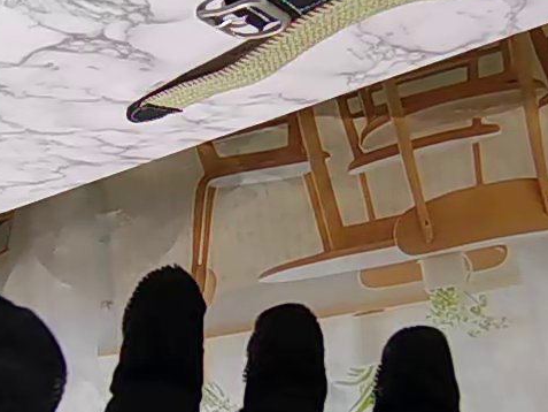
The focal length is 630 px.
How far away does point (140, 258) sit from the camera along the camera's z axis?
2.521ft

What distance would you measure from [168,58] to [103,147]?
0.18m

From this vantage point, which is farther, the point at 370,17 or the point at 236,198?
the point at 236,198

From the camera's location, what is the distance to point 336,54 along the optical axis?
445 millimetres

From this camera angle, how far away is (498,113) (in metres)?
0.66

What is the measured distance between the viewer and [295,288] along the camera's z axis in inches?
27.15

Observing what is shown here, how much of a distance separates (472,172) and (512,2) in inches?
10.33

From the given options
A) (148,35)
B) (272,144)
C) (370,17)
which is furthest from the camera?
(272,144)

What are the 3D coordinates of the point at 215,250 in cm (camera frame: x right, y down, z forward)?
(-6.8, 5.3, 73.3)

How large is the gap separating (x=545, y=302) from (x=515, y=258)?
0.05 meters

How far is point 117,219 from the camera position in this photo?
791 millimetres

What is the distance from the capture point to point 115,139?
1.776 ft

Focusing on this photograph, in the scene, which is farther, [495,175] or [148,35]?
[495,175]

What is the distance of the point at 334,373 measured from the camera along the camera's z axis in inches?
25.64

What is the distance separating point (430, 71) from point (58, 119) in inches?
15.47

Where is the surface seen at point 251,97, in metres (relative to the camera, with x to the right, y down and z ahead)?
(-0.018, -0.082, 0.497)

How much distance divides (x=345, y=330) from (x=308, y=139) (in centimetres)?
21.7

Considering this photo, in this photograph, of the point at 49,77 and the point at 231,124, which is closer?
the point at 49,77

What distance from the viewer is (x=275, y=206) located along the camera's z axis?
0.72 meters

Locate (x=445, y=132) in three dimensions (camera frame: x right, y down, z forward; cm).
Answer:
(17.8, -7.4, 66.9)

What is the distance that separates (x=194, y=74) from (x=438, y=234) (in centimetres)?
33.4

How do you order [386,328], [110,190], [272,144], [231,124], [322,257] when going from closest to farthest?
[231,124], [386,328], [322,257], [272,144], [110,190]

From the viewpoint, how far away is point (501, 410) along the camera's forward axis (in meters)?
0.59
